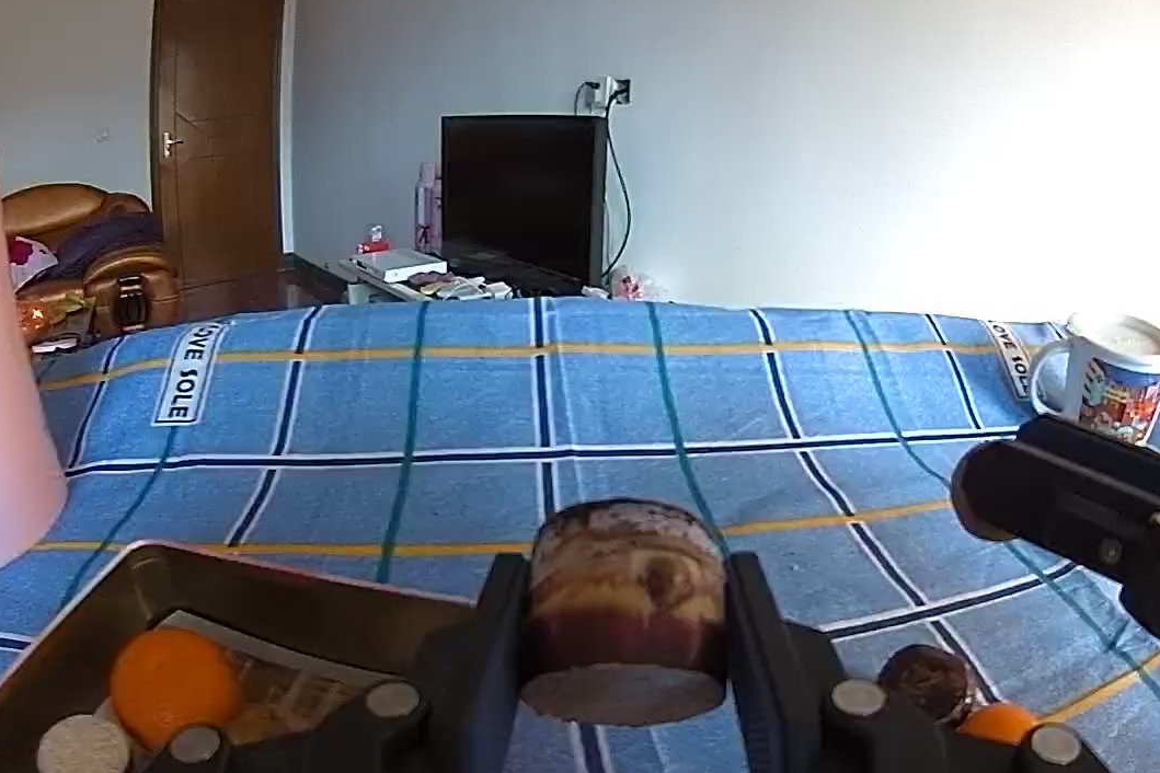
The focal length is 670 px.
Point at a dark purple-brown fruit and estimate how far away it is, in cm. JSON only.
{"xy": [622, 635], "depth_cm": 9.3}
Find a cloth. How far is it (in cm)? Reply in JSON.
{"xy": [355, 441], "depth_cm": 35.8}
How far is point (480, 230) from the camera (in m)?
1.979
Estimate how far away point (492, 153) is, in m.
1.841
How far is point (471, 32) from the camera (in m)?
2.080
